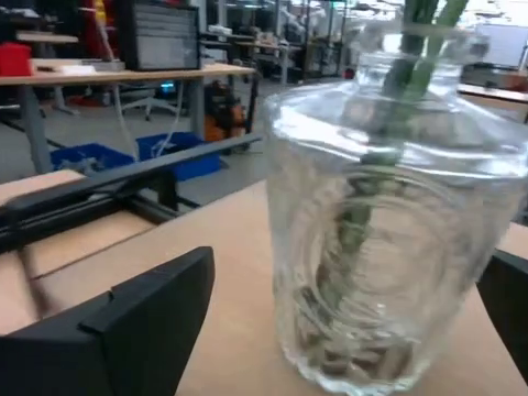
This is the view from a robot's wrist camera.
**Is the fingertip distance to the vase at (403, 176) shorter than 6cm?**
yes

